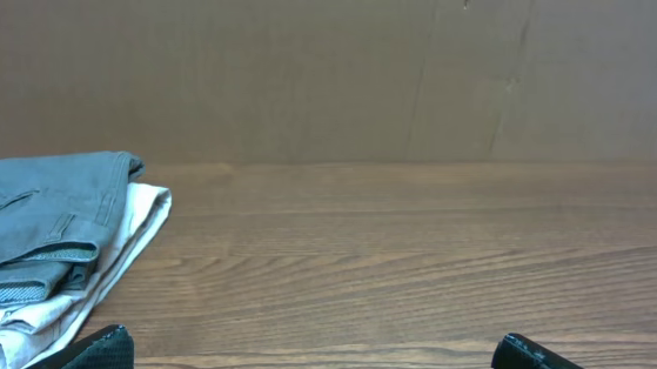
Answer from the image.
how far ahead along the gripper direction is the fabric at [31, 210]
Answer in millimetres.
214 mm
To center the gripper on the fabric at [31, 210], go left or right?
left
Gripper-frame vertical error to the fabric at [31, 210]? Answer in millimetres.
down by 66 mm
